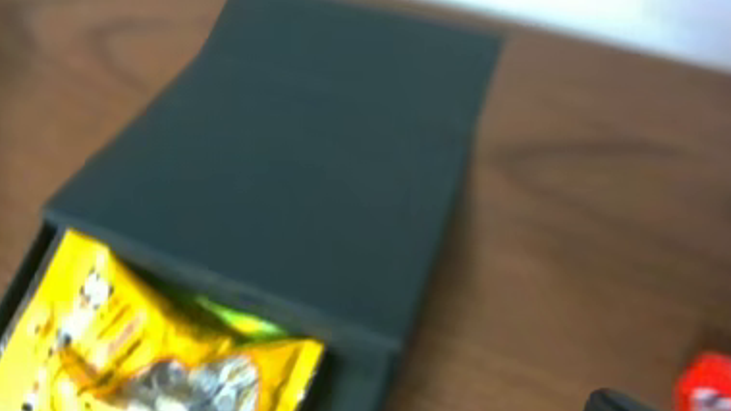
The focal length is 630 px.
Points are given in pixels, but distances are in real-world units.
point-to-point distance the spot at (x=510, y=253)–the spot at (x=687, y=332)	3.9 inches
3D dist the spot at (x=176, y=107) to the spot at (x=533, y=56)	9.4 inches
depth excess of the spot at (x=533, y=56) over the spot at (x=687, y=332)	2.8 inches
the spot at (x=176, y=107) distance from viewpoint	15.7 inches
